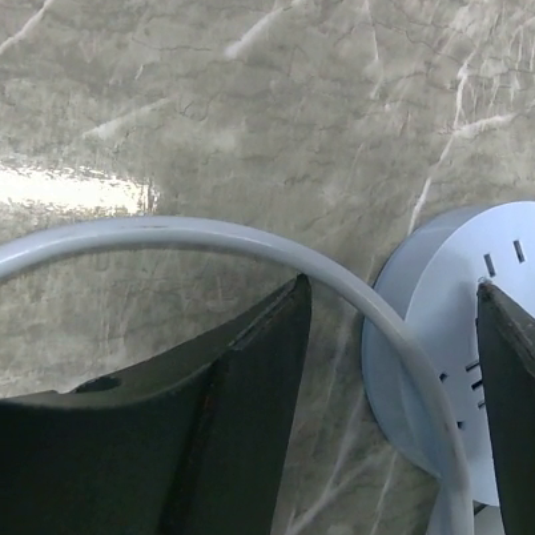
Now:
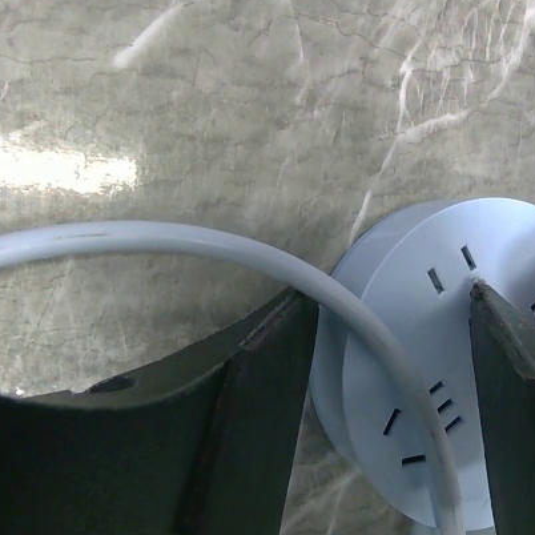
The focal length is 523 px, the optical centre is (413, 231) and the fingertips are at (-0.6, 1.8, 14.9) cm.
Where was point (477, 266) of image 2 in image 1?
[525, 260]
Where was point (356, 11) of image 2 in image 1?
[422, 22]
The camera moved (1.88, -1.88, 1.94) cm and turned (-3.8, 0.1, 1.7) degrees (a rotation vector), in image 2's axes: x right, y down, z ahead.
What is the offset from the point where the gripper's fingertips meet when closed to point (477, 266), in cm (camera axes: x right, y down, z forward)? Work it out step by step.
Match in image 1: (525, 260)
Lens distortion: small
With the camera's turn undone = (525, 260) rotated by (3.8, -0.1, -1.7) degrees = (524, 222)
Disparity in x = 524 − 477 = 47 px
Pixels from centre = 524 − 413 = 111 px
Depth = (focal length × move right − pixels from centre × move ahead) ÷ disparity = (523 × 1.88 − 111 × 1.94) ÷ 47 = (983.24 − 215.34) ÷ 47 = 767.9 ÷ 47 = 16.3 cm
Right of the camera = (x − centre x) × depth ÷ focal length = (477 − 413) × 16.3 ÷ 523 = 2.0 cm
Down from the camera = (y − centre y) × depth ÷ focal length = (266 − 231) × 16.3 ÷ 523 = 1.1 cm
Offset = (right, down, depth) − fingertips = (2.0, 1.1, 16.3) − (-0.6, 1.8, 14.9) = (2.6, -0.7, 1.4) cm
Would the fingertips close on that exact spot? maybe
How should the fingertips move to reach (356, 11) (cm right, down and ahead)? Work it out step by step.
Match in image 1: (422, 22)
Lens distortion: small
With the camera's turn undone = (422, 22) rotated by (3.8, -0.1, -1.7) degrees = (414, -20)
Disparity in x = 414 − 356 = 58 px
Pixels from centre = 414 − 413 = 1 px
Depth = (focal length × move right − pixels from centre × move ahead) ÷ disparity = (523 × 1.88 − 1 × 1.94) ÷ 58 = (983.24 − 1.94) ÷ 58 = 981.3 ÷ 58 = 16.9 cm
Right of the camera = (x − centre x) × depth ÷ focal length = (356 − 413) × 16.9 ÷ 523 = -1.8 cm
Down from the camera = (y − centre y) × depth ÷ focal length = (11 − 231) × 16.9 ÷ 523 = -7.1 cm
Offset = (right, down, depth) − fingertips = (-1.8, -7.1, 16.9) − (-0.6, 1.8, 14.9) = (-1.2, -8.9, 2.0) cm
Would the fingertips close on that exact spot? no
